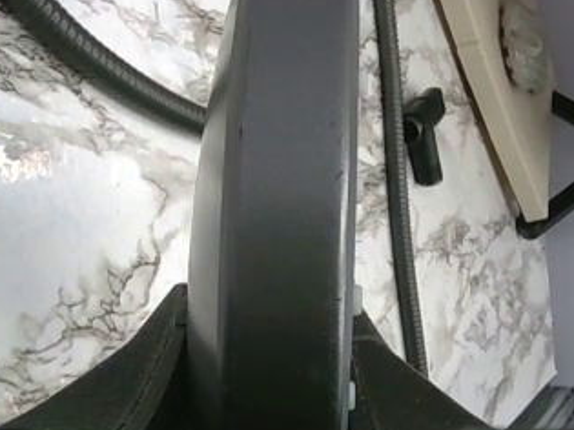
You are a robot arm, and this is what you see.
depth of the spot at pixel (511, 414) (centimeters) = 72.6
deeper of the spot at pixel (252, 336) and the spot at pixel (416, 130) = spot at pixel (416, 130)
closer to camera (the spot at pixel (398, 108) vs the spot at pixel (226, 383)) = spot at pixel (226, 383)
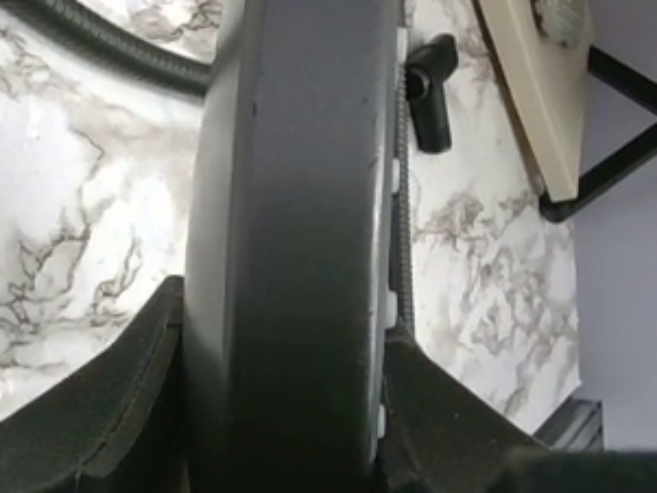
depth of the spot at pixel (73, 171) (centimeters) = 28.2
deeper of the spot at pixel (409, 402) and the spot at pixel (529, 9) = spot at pixel (529, 9)
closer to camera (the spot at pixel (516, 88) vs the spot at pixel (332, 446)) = spot at pixel (332, 446)
